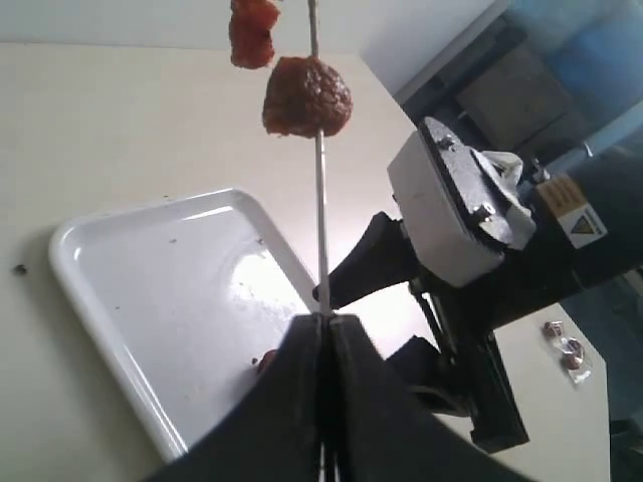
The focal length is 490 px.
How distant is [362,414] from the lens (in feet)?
0.24

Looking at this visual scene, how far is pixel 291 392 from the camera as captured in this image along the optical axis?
0.08 meters

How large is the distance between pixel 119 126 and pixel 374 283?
260 millimetres

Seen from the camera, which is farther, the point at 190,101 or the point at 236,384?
the point at 190,101

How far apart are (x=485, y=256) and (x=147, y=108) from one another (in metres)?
0.34

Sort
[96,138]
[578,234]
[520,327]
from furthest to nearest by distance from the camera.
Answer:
[520,327], [96,138], [578,234]

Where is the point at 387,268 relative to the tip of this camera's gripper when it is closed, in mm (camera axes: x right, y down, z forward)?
(30, -8, 111)

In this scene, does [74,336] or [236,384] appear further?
[236,384]

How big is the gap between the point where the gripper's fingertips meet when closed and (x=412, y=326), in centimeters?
40.6

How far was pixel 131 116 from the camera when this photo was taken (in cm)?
40.4

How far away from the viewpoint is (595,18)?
2.50 meters

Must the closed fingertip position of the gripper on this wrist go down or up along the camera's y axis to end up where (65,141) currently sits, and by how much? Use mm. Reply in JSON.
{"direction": "up", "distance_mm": 85}

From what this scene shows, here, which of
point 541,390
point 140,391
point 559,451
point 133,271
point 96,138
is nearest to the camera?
point 140,391

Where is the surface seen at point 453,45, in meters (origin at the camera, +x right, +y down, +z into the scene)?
(0.363, -0.470, 1.353)

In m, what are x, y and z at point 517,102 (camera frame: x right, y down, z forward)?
(1.320, -0.771, 3.322)

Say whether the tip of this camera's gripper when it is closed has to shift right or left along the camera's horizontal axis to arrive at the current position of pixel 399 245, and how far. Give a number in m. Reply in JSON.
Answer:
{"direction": "right", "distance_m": 0.035}

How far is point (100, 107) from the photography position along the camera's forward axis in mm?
387

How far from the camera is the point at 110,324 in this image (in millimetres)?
287

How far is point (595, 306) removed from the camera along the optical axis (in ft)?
6.05

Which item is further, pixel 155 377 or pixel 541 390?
pixel 541 390

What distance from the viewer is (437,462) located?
0.06 meters

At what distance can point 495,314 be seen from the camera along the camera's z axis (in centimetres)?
20.8

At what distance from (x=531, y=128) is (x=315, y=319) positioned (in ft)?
11.71

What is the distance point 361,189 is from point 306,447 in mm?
551

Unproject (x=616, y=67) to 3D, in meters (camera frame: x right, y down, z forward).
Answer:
(1.519, -0.773, 2.560)

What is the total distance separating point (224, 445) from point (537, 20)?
3.00m
